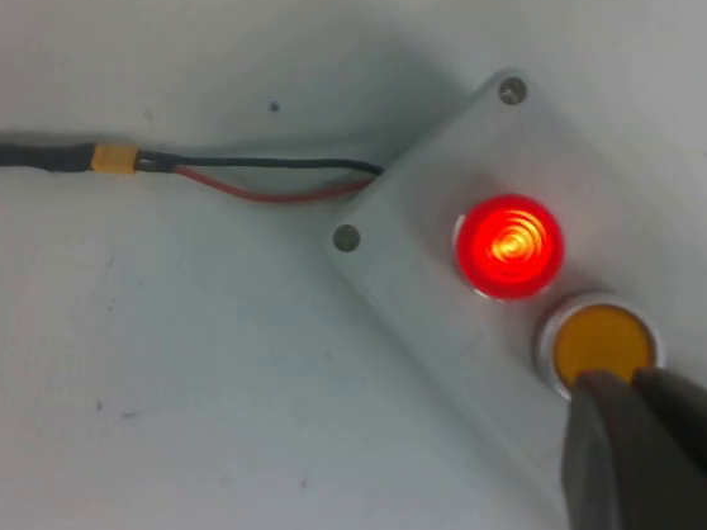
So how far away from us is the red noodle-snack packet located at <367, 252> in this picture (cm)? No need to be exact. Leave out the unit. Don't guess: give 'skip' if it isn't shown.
skip
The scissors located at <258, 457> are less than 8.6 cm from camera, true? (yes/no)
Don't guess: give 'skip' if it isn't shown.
skip
What distance separates pixel <547, 46> from the camera (cm)? No need to be exact. Leave out the unit.
28
pixel <69, 297> vs the glowing button switch, which is further away
Don't guess: give 'skip' if it isn't shown.
pixel <69, 297>
